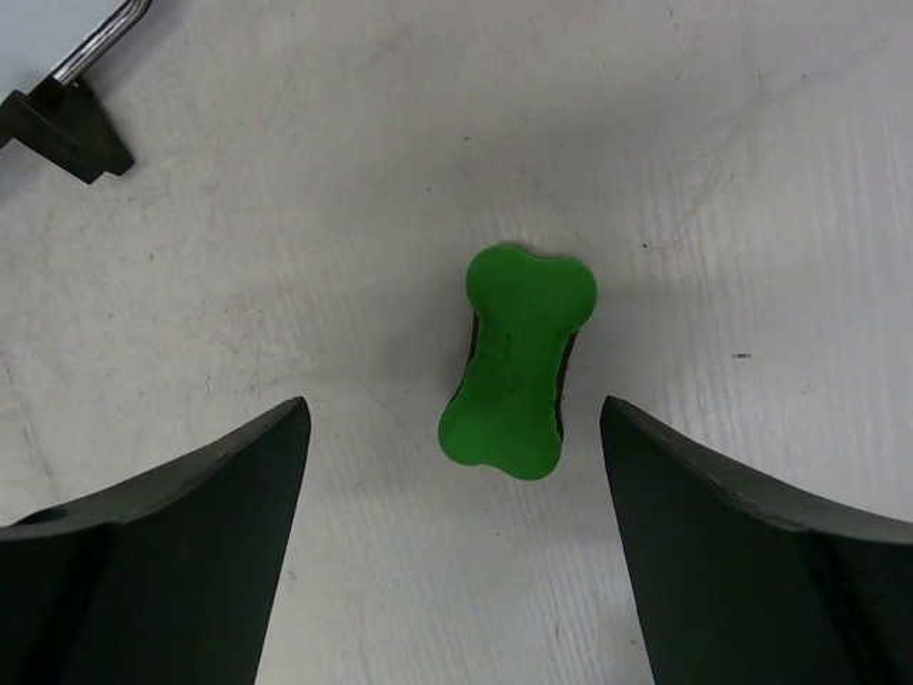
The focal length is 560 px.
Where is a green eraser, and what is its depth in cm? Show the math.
Location: (518, 360)
Endpoints: (494, 466), (537, 255)
Size in pixels = √((537 - 494)² + (466 - 255)²) = 215 px
True size ≈ 6.8 cm
Depth = focal length × true size / size in pixels = 560 × 6.8 / 215 = 17.7 cm
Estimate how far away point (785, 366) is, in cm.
17.9
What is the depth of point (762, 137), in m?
0.17
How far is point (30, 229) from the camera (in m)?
0.22
